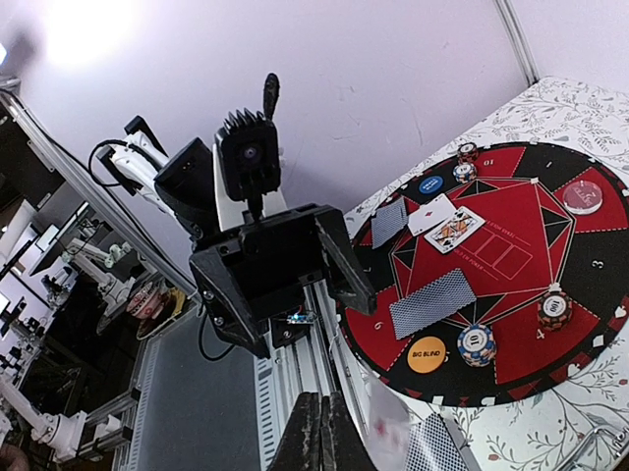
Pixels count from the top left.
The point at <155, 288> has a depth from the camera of 88 centimeters.
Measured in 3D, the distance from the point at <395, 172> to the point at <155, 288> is 72 centimeters.
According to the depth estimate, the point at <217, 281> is 18 centimeters from the camera.
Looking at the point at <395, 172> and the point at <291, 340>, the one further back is the point at <395, 172>.
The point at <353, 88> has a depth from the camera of 65 centimeters.
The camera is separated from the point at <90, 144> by 60 centimeters.
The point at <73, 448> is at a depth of 61 centimeters.
